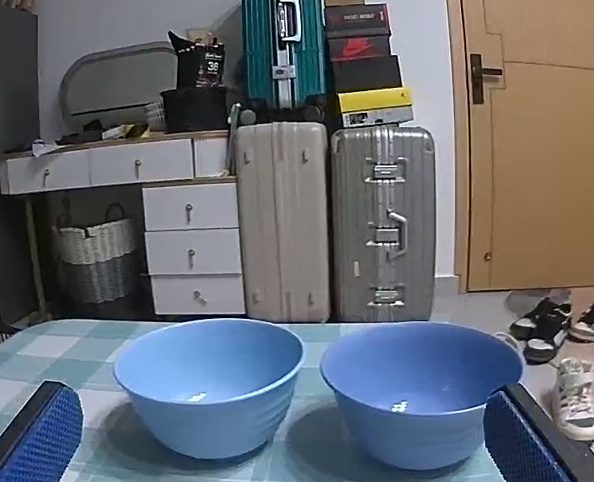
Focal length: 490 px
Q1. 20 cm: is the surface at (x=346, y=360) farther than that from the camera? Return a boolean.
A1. True

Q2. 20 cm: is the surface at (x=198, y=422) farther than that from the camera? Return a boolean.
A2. True

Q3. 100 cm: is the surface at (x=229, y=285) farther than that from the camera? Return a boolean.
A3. True

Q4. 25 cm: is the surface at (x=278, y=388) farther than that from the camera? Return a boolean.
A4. True

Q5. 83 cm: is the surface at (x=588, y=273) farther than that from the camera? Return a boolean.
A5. True

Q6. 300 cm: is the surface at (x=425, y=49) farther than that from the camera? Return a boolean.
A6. False

